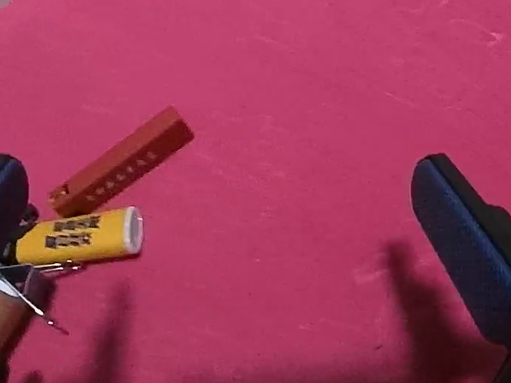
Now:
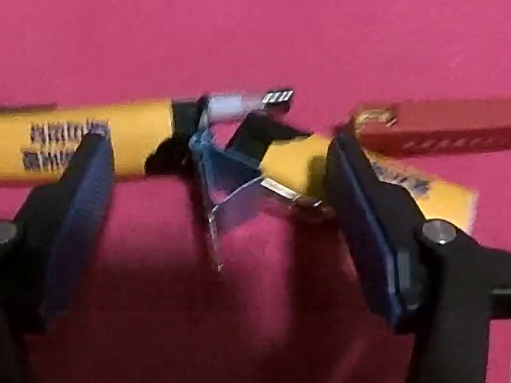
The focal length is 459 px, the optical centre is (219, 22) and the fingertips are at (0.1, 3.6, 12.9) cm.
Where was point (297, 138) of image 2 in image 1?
[28, 231]
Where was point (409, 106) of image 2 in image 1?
[77, 176]
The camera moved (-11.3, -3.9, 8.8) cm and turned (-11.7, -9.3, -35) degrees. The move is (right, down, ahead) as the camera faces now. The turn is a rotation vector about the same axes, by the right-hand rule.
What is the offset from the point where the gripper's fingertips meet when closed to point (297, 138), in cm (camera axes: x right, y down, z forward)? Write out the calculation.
In image 1: (28, 231)
Lens distortion: too large to triangulate
Estimated depth ~ 13.7 cm
Right of the camera ~ 2.4 cm
Down from the camera ~ 3.6 cm
Offset = (right, down, depth) - fingertips = (2.4, 3.6, 13.7) - (0.1, 3.6, 12.9) = (2.3, 0.0, 0.8) cm
Between the fingers? maybe
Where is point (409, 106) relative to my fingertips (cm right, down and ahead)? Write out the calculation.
In image 1: (77, 176)
Lens distortion: too large to triangulate
Estimated depth ~ 13.7 cm
Right of the camera ~ 6.1 cm
Down from the camera ~ 2.7 cm
Offset = (right, down, depth) - fingertips = (6.1, 2.7, 13.7) - (0.1, 3.6, 12.9) = (6.0, -0.9, 0.8) cm
Between the fingers? no
